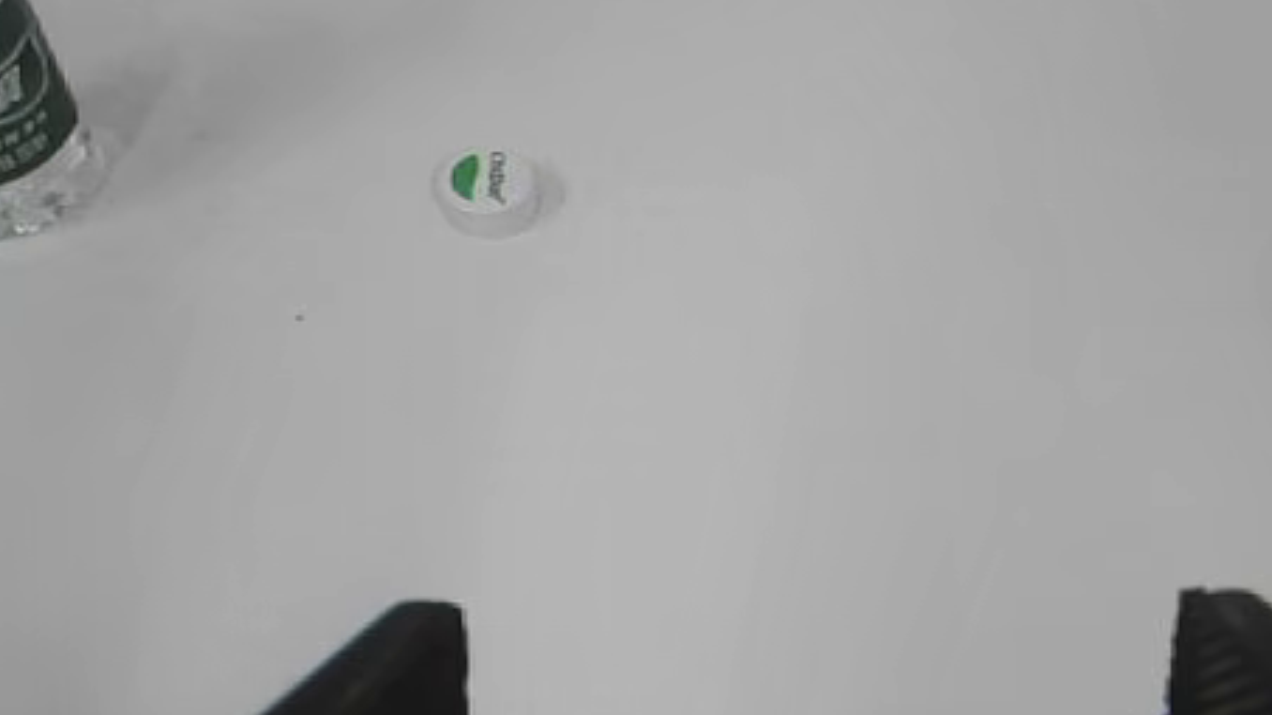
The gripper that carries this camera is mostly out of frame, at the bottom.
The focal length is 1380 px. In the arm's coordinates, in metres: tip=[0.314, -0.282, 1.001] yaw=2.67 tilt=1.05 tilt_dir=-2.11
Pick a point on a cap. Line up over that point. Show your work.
Cap: at (491, 187)
Where the gripper would land: below the picture
Error right in the picture ≈ -0.080 m
Error up in the picture ≈ 0.282 m
Picture right, in the arm's axes = (cos(yaw), sin(yaw)) = (cos(2.67), sin(2.67)) = (-0.891, 0.454)
Picture up, in the arm's axes = (-sin(yaw), cos(yaw)) = (-0.454, -0.891)
Move = error right × picture right + error up × picture up = -0.080 × (-0.891, 0.454) + 0.282 × (-0.454, -0.891) = (-0.057, -0.288) m
New position = tip + move = (0.314, -0.282) + (-0.057, -0.288) = (0.257, -0.570) m
Length of the move = √((-0.057)² + (-0.288)²) = 0.294 m
Lined up to begin with (within 0.02 m)? 0.294 ≥ 0.02, so no
